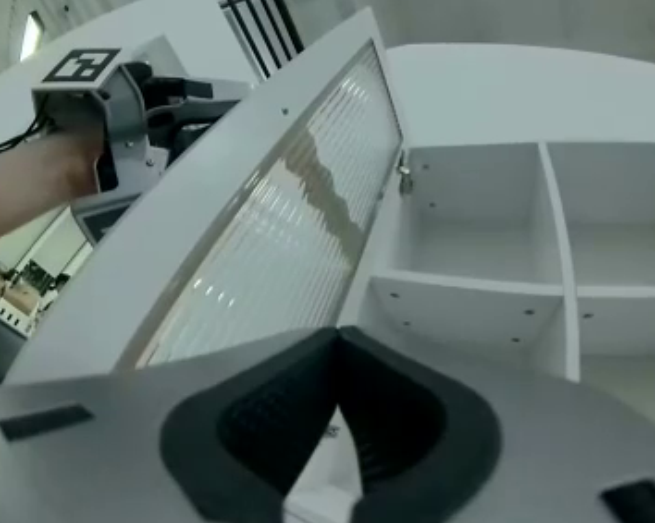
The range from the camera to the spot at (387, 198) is 0.461 metres.
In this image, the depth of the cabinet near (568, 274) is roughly 0.284 metres.
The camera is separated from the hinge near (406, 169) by 0.504 metres.
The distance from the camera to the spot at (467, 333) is 0.467 metres.
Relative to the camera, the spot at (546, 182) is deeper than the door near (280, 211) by 0.107 metres.
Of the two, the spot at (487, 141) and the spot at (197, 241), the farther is the spot at (487, 141).
